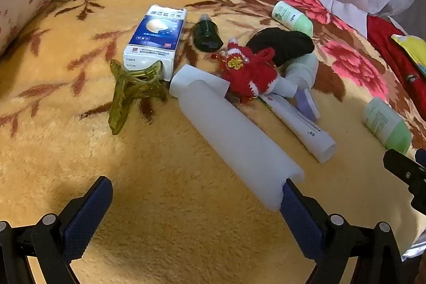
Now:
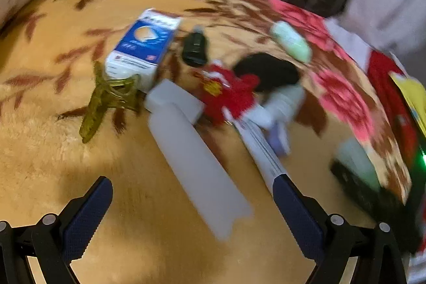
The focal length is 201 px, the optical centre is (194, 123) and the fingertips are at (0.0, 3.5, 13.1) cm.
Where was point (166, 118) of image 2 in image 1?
[198, 96]
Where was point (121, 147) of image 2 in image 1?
[155, 132]
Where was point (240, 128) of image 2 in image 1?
[268, 101]
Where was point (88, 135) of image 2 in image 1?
[117, 127]
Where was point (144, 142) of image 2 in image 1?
[177, 124]
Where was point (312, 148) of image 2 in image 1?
[339, 111]
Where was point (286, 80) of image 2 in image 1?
[301, 49]
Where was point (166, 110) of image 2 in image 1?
[196, 89]
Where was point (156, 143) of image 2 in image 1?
[191, 123]
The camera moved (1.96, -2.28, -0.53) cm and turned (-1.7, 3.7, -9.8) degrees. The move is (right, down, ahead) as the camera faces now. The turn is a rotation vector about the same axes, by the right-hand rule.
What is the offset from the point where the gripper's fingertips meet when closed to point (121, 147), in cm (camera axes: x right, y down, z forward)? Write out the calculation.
Match in image 1: (155, 132)
Lens distortion: small
With the camera's turn undone = (155, 132) rotated by (1.7, -3.7, 9.8) degrees = (141, 118)
Disparity in y = 118 - 147 = -29 px
Pixels from centre = 118 - 123 = -5 px
Depth = (focal length × move down - pixels from centre × move ahead) / disparity = (201 × (-2.28) - (-5) × (-0.53)) / (-29) = (-458.28 - 2.65) / (-29) = -460.93 / (-29) = 15.9 cm
Right of the camera ≈ -6.0 cm
Down from the camera ≈ 2.0 cm
Offset = (right, down, depth) - fingertips = (-6.0, 2.0, 15.9) - (0.0, 3.5, 13.1) = (-6.0, -1.5, 2.8) cm
Between the fingers? no
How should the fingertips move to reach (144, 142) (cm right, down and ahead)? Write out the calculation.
Match in image 1: (177, 124)
Lens distortion: small
With the camera's turn undone = (177, 124) rotated by (1.7, -3.7, 9.8) degrees = (164, 114)
Disparity in y = 114 - 142 = -28 px
Pixels from centre = 114 - 123 = -9 px
Depth = (focal length × move down - pixels from centre × move ahead) / disparity = (201 × (-2.28) - (-9) × (-0.53)) / (-28) = (-458.28 - 4.77) / (-28) = -463.05 / (-28) = 16.5 cm
Right of the camera = (x - centre x) × depth / focal length = (144 - 194) × 16.5 / 201 = -4.1 cm
Down from the camera = (y - centre y) × depth / focal length = (142 - 123) × 16.5 / 201 = 1.6 cm
Offset = (right, down, depth) - fingertips = (-4.1, 1.6, 16.5) - (0.0, 3.5, 13.1) = (-4.1, -1.9, 3.4) cm
Between the fingers? no
